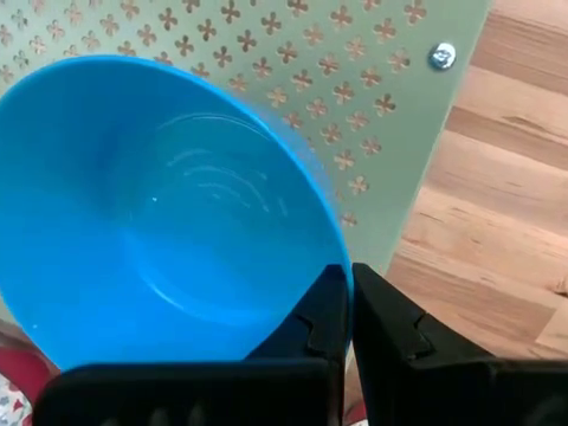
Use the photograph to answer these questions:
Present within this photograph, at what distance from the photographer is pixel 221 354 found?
147 millimetres

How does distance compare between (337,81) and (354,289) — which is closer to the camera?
(354,289)

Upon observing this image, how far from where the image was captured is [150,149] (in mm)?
145

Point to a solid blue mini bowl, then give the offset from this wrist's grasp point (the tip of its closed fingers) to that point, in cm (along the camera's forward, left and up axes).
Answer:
[153, 202], offset (4.7, 7.0, 2.3)

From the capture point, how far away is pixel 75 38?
0.536 ft

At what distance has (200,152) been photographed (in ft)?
0.47

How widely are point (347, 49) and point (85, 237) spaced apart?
119 mm

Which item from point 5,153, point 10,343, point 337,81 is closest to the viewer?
point 5,153

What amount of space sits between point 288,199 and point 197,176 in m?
0.04

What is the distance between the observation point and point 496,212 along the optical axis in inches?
10.72

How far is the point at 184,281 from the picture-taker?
0.530 ft

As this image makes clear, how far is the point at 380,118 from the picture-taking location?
0.14m

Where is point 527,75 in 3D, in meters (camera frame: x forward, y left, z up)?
(0.238, -0.159, 0.090)

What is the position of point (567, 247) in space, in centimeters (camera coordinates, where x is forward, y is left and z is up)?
(26.7, -21.0, -2.6)

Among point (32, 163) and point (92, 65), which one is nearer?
point (92, 65)

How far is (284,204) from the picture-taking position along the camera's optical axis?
0.14 meters

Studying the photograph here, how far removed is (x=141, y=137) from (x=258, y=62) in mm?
52

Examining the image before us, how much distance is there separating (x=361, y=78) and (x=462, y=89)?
0.15 m
